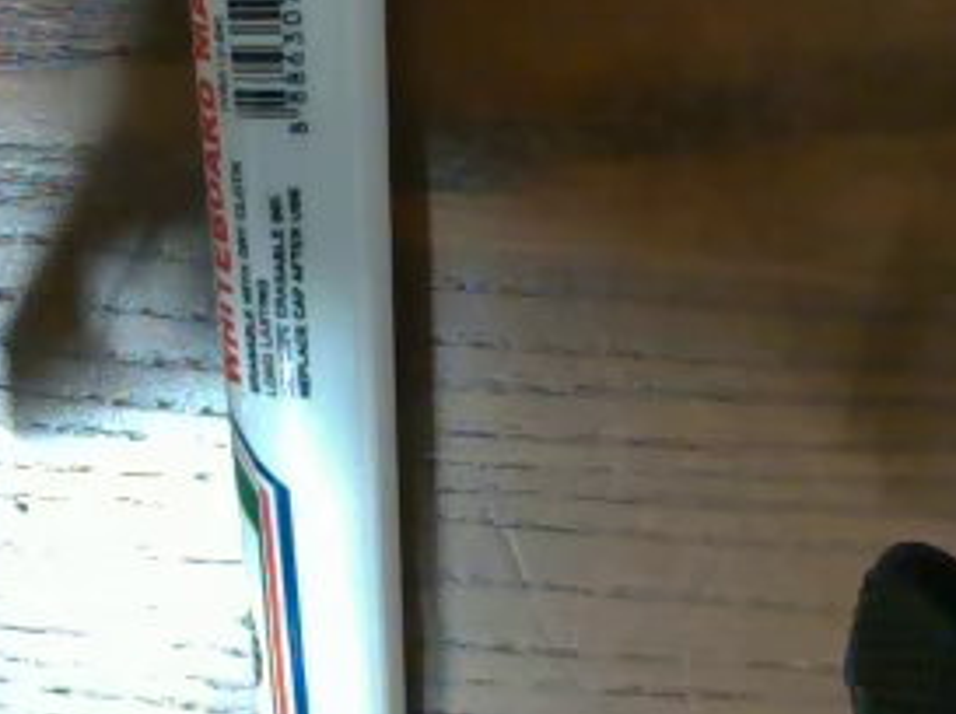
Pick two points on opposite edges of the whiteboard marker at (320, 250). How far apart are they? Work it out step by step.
Actual size ≈ 1.4 cm
Opposite edges: (214, 254), (389, 249)
Apparent size = √((389 - 214)² + (254 - 249)²) = 175 px
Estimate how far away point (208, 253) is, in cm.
10.9
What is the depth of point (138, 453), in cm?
11.7
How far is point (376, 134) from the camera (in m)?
0.091
